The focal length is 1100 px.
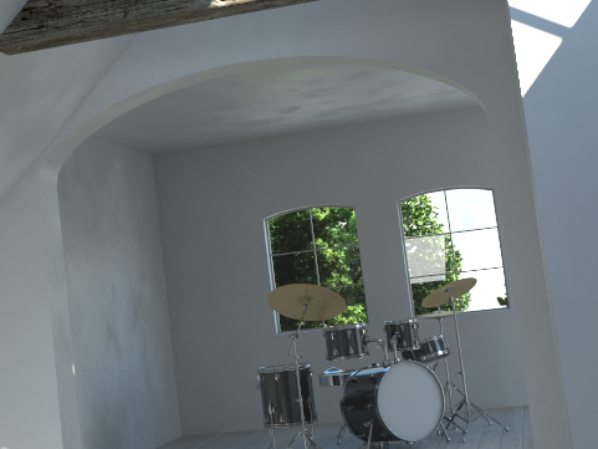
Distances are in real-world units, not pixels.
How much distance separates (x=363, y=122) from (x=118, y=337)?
3264mm

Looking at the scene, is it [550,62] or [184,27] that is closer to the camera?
[550,62]

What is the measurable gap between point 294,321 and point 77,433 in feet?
16.6

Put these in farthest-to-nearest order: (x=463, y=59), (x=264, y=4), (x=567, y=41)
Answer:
(x=463, y=59) → (x=264, y=4) → (x=567, y=41)

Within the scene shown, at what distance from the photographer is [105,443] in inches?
372

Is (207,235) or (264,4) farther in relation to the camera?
(207,235)

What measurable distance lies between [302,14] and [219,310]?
19.0ft

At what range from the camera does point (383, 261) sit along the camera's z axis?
11.1 m

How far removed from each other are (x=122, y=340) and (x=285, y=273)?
79.8 inches

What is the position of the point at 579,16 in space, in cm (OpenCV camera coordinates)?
(115, -85, 451)

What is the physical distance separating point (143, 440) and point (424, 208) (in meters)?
3.57

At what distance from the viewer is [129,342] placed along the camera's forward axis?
1032cm

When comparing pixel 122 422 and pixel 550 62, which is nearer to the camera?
pixel 550 62

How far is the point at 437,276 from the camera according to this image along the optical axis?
437 inches

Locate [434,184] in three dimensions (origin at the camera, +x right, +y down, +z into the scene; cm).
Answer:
(135, -40, 1103)

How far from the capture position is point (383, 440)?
8920mm

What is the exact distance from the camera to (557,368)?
572 cm

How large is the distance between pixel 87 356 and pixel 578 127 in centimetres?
582

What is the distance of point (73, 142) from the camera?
6479 millimetres

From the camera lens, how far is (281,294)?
865 centimetres

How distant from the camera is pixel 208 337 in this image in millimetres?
11433

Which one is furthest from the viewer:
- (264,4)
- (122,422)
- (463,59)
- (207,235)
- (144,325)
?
(207,235)

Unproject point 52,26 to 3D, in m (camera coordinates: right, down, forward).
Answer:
(-1.13, -0.91, 5.00)
